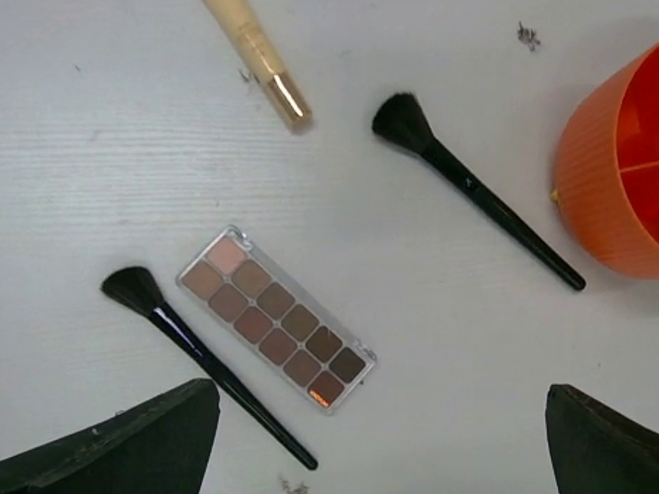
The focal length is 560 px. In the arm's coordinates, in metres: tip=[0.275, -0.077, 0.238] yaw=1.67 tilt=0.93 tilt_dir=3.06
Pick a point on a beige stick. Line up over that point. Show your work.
Beige stick: pixel (229, 7)
Spot straight below the gripper: (309, 363)
Gap right in the image ~ -0.053 m
Gap up in the image ~ 0.220 m
Image right, in the arm's axes = (cos(yaw), sin(yaw)) = (cos(1.67), sin(1.67)) = (-0.099, 0.995)
Image up, in the arm's axes = (-sin(yaw), cos(yaw)) = (-0.995, -0.099)
Move = gap right * image right + gap up * image up = -0.053 * (-0.099, 0.995) + 0.220 * (-0.995, -0.099) = (-0.214, -0.075) m
Target = tip + move = (0.275, -0.077) + (-0.214, -0.075) = (0.061, -0.152) m
Length of the move = sqrt((-0.214)**2 + (-0.075)**2) = 0.227 m
Already lined up (within 0.02 m)? 0.227 >= 0.02, so no
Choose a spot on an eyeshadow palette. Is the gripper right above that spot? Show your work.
Eyeshadow palette: pixel (232, 278)
Spot straight below the gripper: (309, 363)
Gap right in the image ~ -0.049 m
Gap up in the image ~ 0.053 m
Image right, in the arm's axes = (cos(yaw), sin(yaw)) = (cos(1.67), sin(1.67)) = (-0.099, 0.995)
Image up, in the arm's axes = (-sin(yaw), cos(yaw)) = (-0.995, -0.099)
Move = gap right * image right + gap up * image up = -0.049 * (-0.099, 0.995) + 0.053 * (-0.995, -0.099) = (-0.048, -0.054) m
Target = tip + move = (0.275, -0.077) + (-0.048, -0.054) = (0.227, -0.131) m
Length of the move = sqrt((-0.048)**2 + (-0.054)**2) = 0.072 m
Lined up (within 0.02 m)? 0.072 >= 0.02, so no
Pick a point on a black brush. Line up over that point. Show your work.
Black brush: pixel (399, 121)
Spot straight below the gripper: (309, 363)
Gap right in the image ~ 0.055 m
Gap up in the image ~ 0.158 m
Image right, in the arm's axes = (cos(yaw), sin(yaw)) = (cos(1.67), sin(1.67)) = (-0.099, 0.995)
Image up, in the arm's axes = (-sin(yaw), cos(yaw)) = (-0.995, -0.099)
Move = gap right * image right + gap up * image up = 0.055 * (-0.099, 0.995) + 0.158 * (-0.995, -0.099) = (-0.163, 0.039) m
Target = tip + move = (0.275, -0.077) + (-0.163, 0.039) = (0.112, -0.038) m
Length of the move = sqrt((-0.163)**2 + 0.039**2) = 0.168 m
Already lined up (within 0.02 m)? 0.168 >= 0.02, so no
